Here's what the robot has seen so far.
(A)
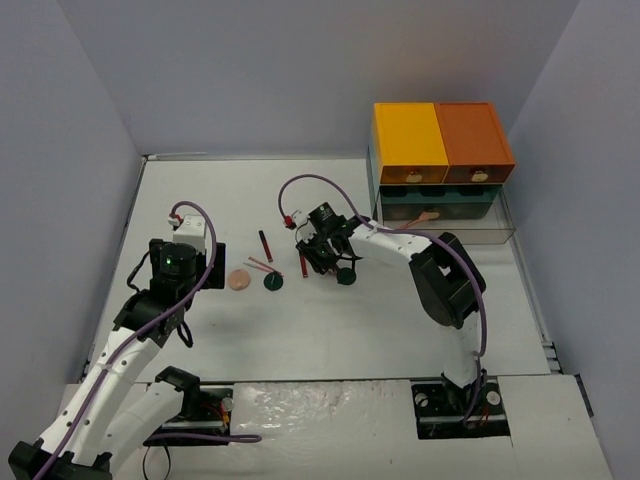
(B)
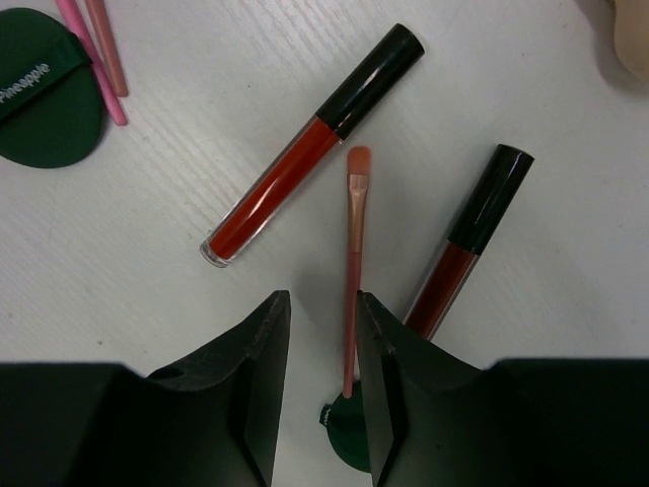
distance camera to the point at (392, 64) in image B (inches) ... 4.9
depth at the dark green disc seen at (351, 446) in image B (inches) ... 7.1
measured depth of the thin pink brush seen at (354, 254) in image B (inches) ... 6.0
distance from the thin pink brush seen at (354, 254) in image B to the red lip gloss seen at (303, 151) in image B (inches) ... 1.7
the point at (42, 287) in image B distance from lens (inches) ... 6.5
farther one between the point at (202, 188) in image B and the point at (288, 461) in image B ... point at (288, 461) in image B
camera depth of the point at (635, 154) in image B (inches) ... 5.6
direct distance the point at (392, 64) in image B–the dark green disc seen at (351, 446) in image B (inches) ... 6.3
